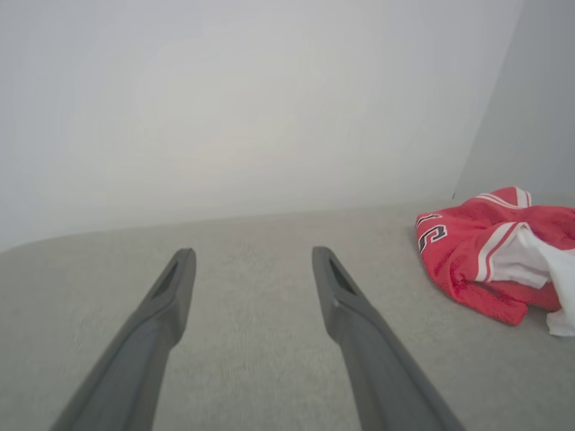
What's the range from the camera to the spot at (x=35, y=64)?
It's about 396 millimeters away.

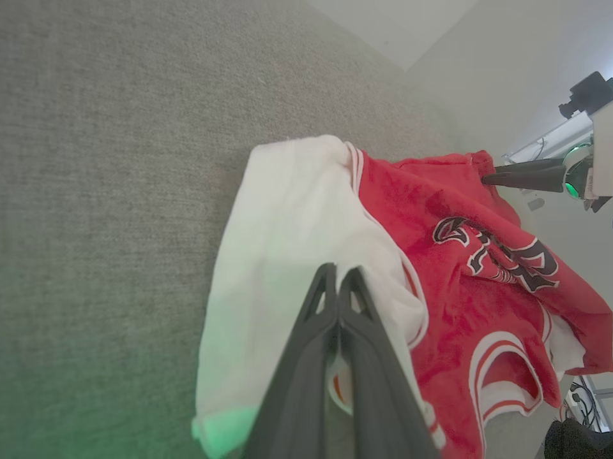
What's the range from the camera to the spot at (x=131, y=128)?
It's about 124 millimeters away.

